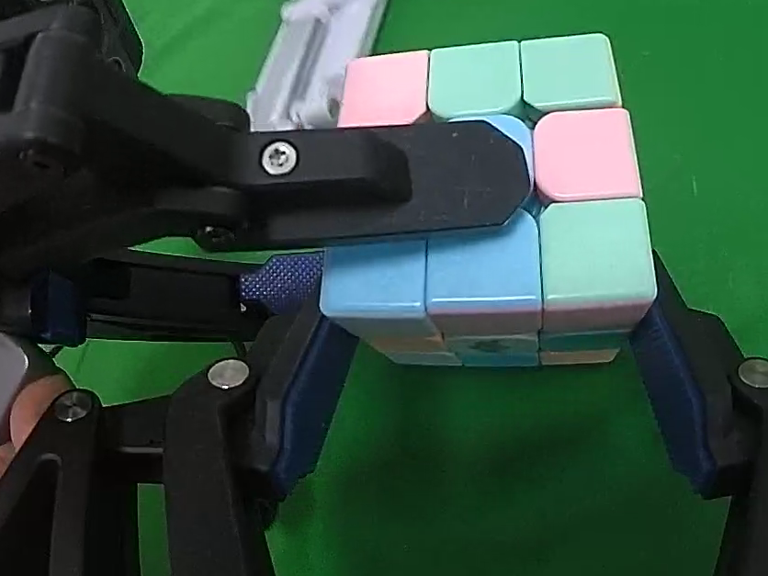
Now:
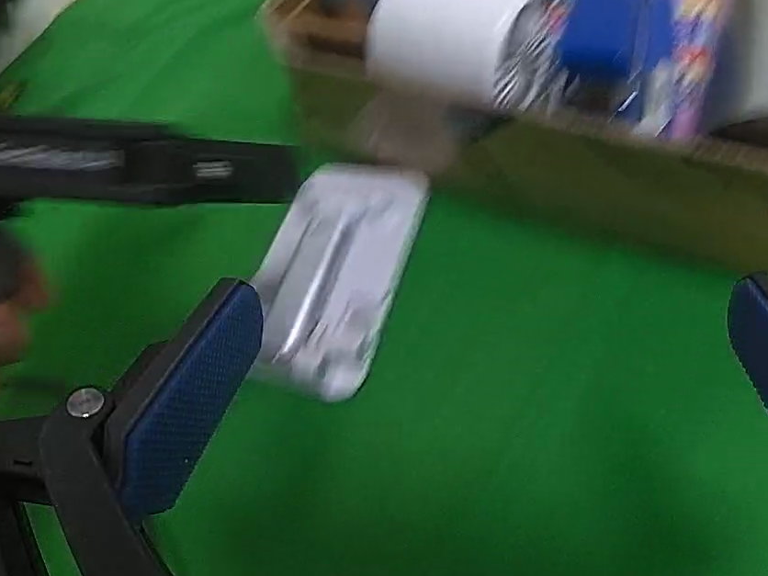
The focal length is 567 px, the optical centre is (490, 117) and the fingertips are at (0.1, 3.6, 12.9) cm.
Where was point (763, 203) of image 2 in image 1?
out of view
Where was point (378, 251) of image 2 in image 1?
[343, 34]
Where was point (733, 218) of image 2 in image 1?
out of view
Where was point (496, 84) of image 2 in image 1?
out of view
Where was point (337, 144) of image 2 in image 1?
out of view
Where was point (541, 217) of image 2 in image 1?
out of view
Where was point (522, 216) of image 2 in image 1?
out of view
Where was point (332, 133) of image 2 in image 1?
out of view
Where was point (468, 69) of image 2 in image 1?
out of view
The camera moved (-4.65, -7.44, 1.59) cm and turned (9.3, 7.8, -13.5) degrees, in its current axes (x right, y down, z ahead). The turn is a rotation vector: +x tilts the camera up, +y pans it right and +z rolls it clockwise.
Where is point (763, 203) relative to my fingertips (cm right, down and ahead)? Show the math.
Same point in image 1: out of view, so can't triangulate
Depth: about 16.8 cm
Right of the camera: about 8.9 cm
Down from the camera: about 2.8 cm
Offset = (right, down, depth) - fingertips = (8.9, 2.8, 16.8) - (0.1, 3.6, 12.9) = (8.8, -0.8, 3.9) cm
Between the fingers? no
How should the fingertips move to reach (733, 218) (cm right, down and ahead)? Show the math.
Same point in image 1: out of view, so can't triangulate
Depth: about 18.0 cm
Right of the camera: about 8.4 cm
Down from the camera: about 3.5 cm
Offset = (right, down, depth) - fingertips = (8.4, 3.5, 18.0) - (0.1, 3.6, 12.9) = (8.3, -0.1, 5.1) cm
Between the fingers? no
